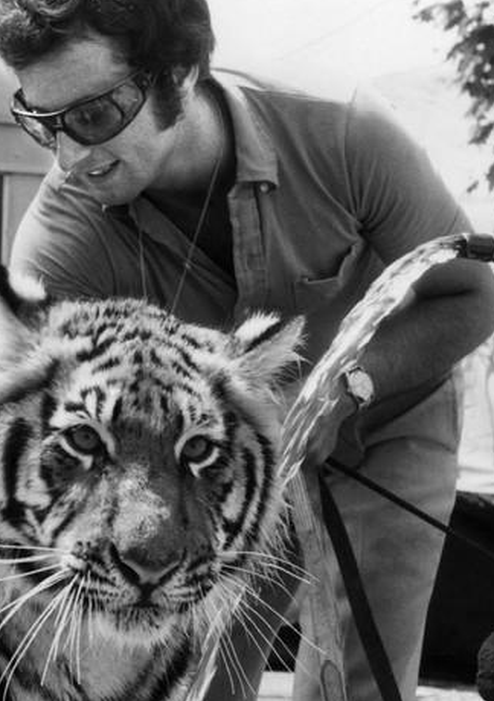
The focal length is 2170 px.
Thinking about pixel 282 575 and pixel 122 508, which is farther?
pixel 282 575

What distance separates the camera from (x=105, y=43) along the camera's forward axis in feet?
14.4

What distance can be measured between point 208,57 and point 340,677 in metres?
1.39

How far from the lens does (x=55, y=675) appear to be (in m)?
3.98

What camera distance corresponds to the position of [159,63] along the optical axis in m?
4.45

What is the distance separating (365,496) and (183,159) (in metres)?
1.12

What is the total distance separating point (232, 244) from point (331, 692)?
1031 mm

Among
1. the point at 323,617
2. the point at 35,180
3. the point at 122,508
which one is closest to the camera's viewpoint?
the point at 122,508

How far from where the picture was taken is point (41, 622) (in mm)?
3910

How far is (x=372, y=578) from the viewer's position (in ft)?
17.5

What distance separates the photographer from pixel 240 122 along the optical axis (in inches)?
183

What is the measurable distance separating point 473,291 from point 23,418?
52.2 inches

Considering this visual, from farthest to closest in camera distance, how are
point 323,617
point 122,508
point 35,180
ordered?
1. point 35,180
2. point 323,617
3. point 122,508

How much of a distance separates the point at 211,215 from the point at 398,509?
0.98m

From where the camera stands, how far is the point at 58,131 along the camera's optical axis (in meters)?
4.43

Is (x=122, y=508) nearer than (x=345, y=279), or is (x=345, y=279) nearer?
(x=122, y=508)

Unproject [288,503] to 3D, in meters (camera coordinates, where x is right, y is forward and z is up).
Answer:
(0.09, 4.52, -0.32)

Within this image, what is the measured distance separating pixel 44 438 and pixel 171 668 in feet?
1.74

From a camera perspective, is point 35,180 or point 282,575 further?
point 35,180

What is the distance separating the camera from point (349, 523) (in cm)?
530

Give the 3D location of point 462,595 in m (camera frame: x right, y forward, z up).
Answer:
(1.22, 12.33, -1.39)

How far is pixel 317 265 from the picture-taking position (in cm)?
490

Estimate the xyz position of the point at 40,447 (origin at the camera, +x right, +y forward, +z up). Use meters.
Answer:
(-0.38, 3.97, -0.18)
